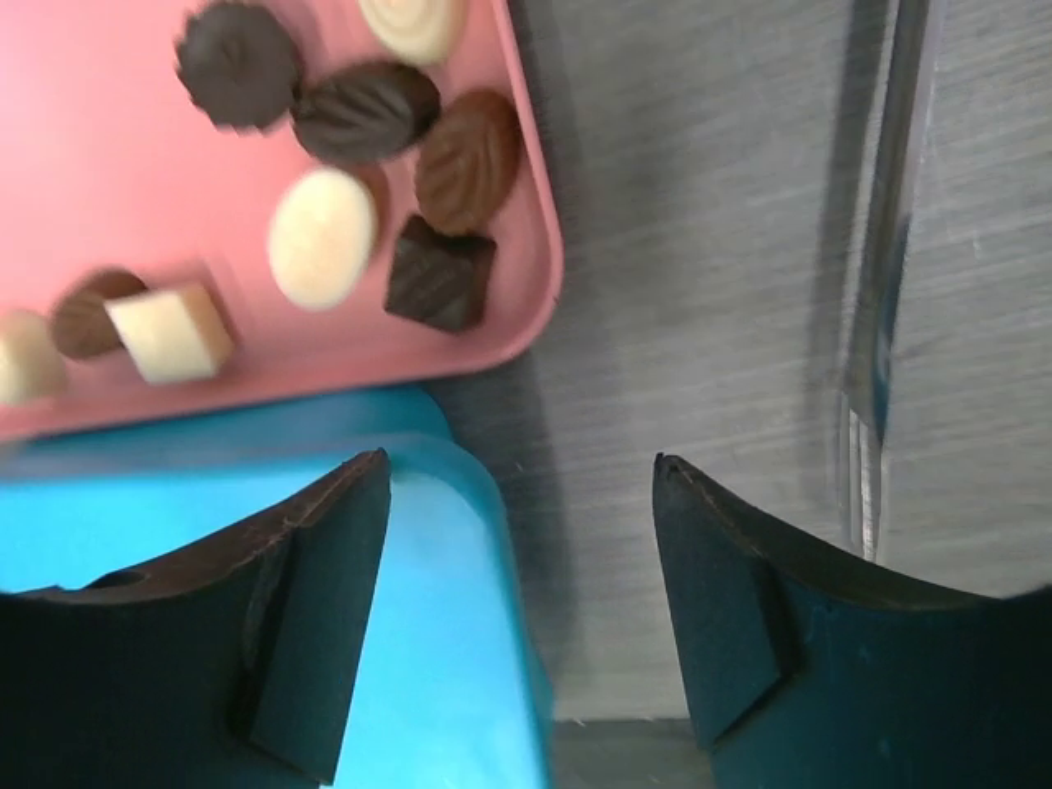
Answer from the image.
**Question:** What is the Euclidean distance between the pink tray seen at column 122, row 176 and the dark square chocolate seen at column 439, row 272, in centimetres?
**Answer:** About 10.3 cm.

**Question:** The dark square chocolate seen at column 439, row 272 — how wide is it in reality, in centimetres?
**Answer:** My estimate is 2.5 cm.

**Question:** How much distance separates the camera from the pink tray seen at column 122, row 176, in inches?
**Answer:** 7.4 in or so.

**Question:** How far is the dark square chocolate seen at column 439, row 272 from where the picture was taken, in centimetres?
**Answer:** 17.1 cm, roughly.

